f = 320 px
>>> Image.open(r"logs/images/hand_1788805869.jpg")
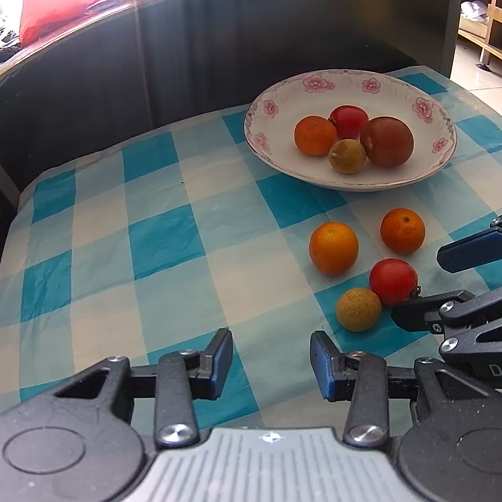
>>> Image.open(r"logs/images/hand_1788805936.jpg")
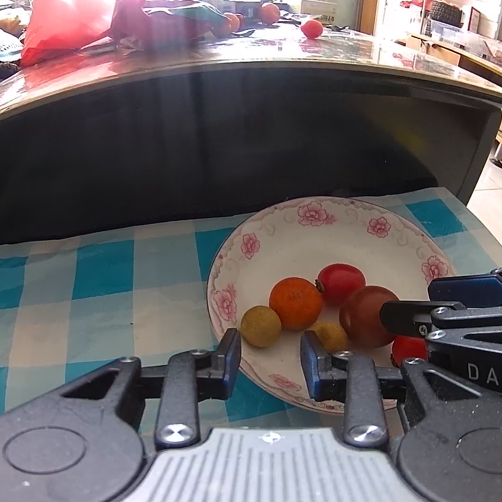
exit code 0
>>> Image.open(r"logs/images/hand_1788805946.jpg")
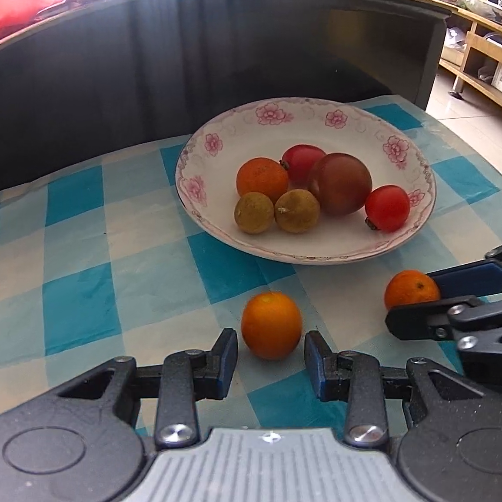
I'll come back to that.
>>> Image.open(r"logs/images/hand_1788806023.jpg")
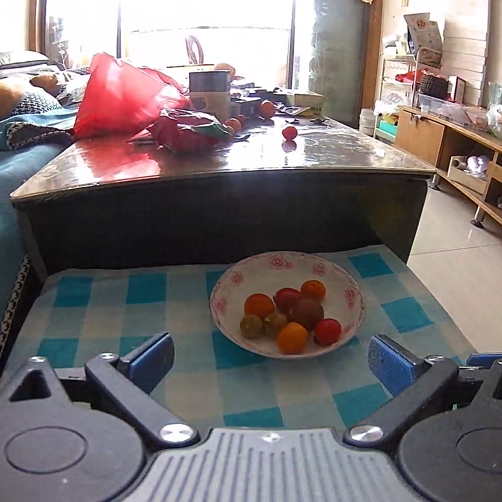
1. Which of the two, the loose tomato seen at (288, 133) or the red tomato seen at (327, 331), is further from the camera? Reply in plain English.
Of the two, the loose tomato seen at (288, 133) and the red tomato seen at (327, 331), the farther is the loose tomato.
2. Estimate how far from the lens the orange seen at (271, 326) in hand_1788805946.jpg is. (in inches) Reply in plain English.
Measured from the camera, the orange seen at (271, 326) in hand_1788805946.jpg is 5.6 inches away.
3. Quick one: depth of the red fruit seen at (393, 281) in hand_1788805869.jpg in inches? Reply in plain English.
The z-distance from the camera to the red fruit seen at (393, 281) in hand_1788805869.jpg is 6.9 inches.
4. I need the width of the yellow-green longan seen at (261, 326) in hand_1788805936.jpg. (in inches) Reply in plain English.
The real width of the yellow-green longan seen at (261, 326) in hand_1788805936.jpg is roughly 1.0 inches.
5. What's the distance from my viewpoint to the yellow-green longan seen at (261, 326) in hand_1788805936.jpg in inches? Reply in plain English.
The camera depth at the yellow-green longan seen at (261, 326) in hand_1788805936.jpg is 7.6 inches.
